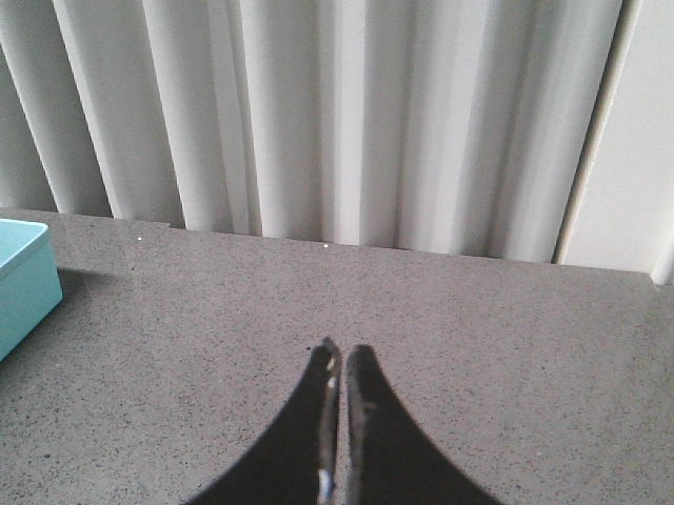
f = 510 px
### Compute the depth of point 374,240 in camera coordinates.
754 millimeters

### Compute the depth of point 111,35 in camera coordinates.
679 millimeters

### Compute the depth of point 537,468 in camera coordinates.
454 millimeters

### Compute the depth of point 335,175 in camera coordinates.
710 millimeters

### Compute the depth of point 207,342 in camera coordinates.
581 millimeters

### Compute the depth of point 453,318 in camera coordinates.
613 millimeters

